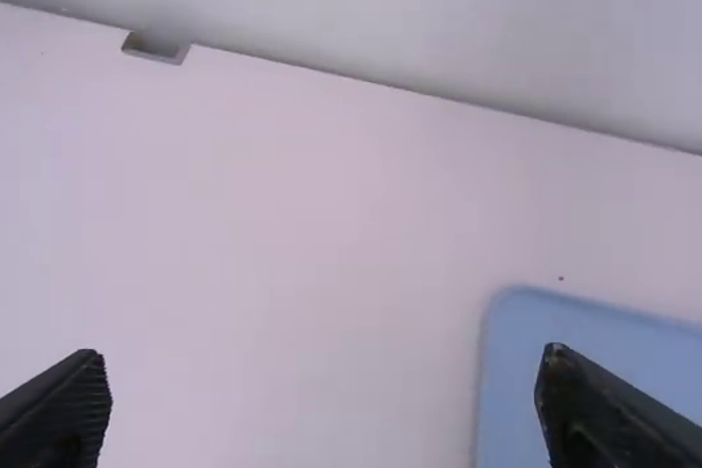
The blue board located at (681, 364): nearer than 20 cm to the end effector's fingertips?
No
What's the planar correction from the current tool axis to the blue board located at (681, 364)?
Right by 28.0 cm, down by 22.5 cm
